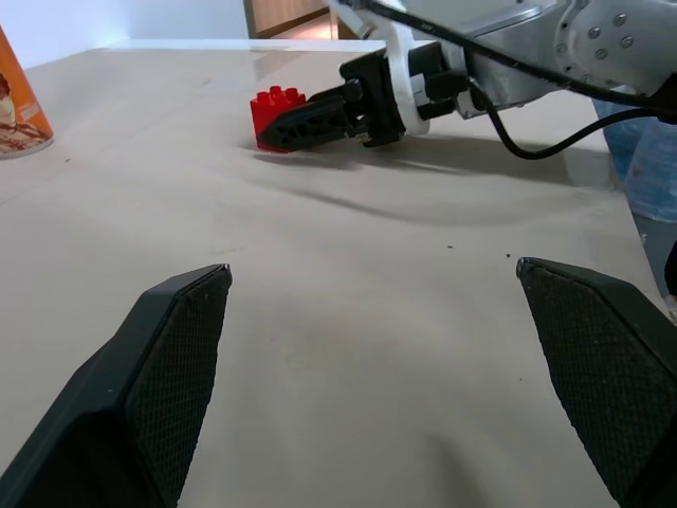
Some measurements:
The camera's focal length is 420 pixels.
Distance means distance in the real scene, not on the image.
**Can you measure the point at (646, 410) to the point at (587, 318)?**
18 mm.

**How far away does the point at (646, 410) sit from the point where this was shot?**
61 mm.

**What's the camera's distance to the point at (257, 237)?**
234 mm.

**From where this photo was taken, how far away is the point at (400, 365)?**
159 mm.

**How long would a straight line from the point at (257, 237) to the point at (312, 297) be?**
61 mm.

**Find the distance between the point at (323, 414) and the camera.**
145 mm.

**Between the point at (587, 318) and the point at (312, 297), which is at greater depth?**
The point at (312, 297).

